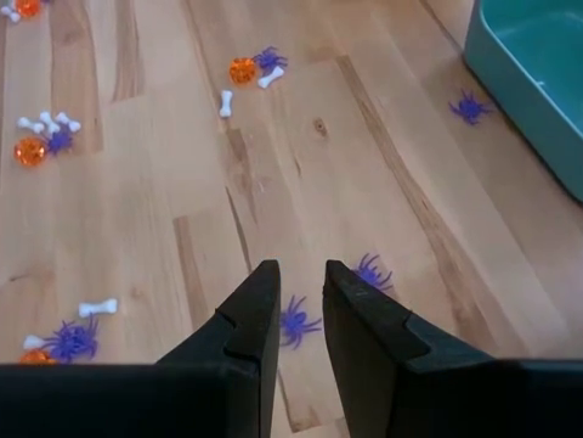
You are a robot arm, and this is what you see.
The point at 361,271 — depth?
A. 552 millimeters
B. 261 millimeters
B. 261 millimeters

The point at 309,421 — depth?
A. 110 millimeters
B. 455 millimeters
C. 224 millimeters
C. 224 millimeters

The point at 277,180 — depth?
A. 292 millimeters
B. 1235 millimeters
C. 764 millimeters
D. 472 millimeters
A. 292 millimeters

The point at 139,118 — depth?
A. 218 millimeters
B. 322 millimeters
B. 322 millimeters

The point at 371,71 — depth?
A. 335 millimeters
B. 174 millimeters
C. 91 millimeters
A. 335 millimeters

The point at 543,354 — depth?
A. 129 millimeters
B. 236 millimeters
B. 236 millimeters

